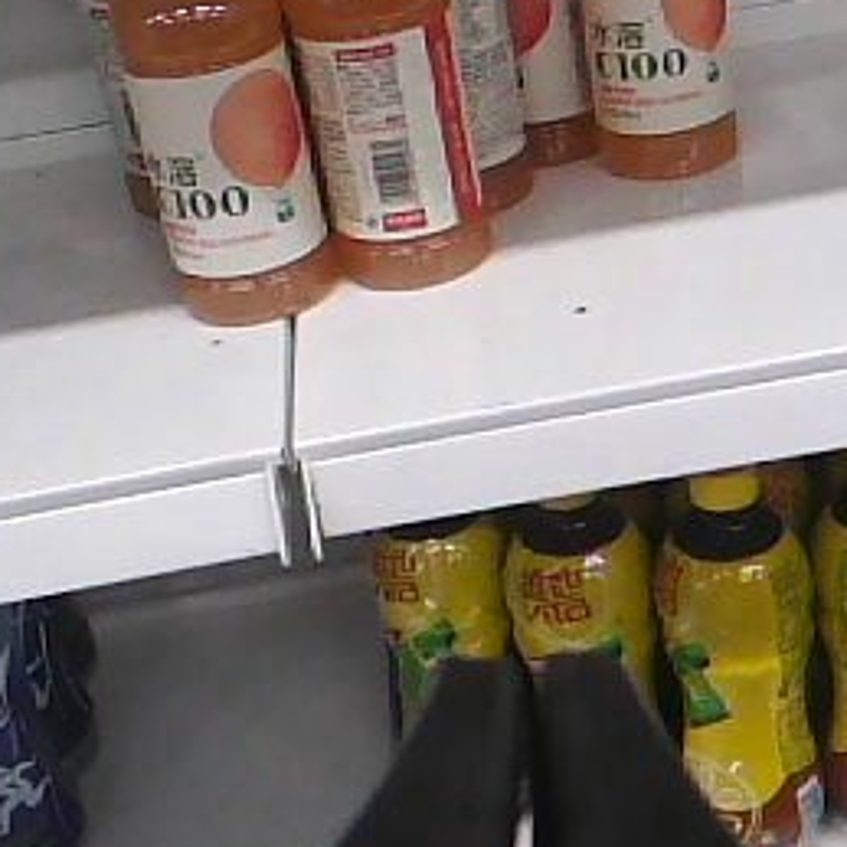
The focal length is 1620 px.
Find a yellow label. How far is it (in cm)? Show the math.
Pixel: (573, 600)
Endpoints: (510, 621), (647, 610)
Span in pixels = √((647 − 510)² + (621 − 610)²) = 137 px
Real span ≈ 6.1 cm
Depth = focal length × real span / span in pixels = 1620 × 6.1 / 137 = 72.1 cm
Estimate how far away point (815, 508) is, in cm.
70.4
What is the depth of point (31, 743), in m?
0.79
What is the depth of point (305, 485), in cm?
55.3
